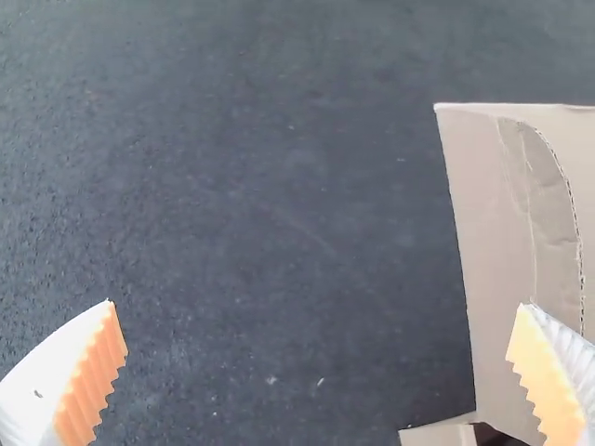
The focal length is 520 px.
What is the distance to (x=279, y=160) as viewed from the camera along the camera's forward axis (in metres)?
0.321

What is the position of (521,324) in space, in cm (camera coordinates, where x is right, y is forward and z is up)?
(5.1, 12.0, -2.4)

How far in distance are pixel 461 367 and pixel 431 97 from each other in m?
0.197

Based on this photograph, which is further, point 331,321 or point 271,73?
point 271,73

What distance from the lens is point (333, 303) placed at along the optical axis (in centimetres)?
28.7

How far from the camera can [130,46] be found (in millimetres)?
346

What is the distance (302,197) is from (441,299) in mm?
104

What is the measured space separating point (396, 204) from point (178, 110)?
0.157 m

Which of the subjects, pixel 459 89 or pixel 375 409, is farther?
pixel 459 89

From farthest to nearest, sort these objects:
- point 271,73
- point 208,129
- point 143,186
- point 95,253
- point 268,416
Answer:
point 271,73
point 208,129
point 143,186
point 95,253
point 268,416

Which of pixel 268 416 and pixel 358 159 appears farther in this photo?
pixel 358 159

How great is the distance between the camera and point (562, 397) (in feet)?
0.301

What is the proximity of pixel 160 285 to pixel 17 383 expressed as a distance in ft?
0.624

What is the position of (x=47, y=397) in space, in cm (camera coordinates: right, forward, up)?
(-5.6, 8.5, -3.4)

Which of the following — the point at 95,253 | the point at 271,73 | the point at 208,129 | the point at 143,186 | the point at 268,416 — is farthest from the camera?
the point at 271,73

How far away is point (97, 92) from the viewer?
32.4 cm

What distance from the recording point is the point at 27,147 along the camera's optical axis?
0.298 m

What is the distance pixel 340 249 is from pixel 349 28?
0.629ft

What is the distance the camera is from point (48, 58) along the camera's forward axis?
1.092 feet

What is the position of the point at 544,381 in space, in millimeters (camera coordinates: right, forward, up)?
(51, 103, -34)

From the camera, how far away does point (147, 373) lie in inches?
9.99

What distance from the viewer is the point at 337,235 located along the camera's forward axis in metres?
0.305
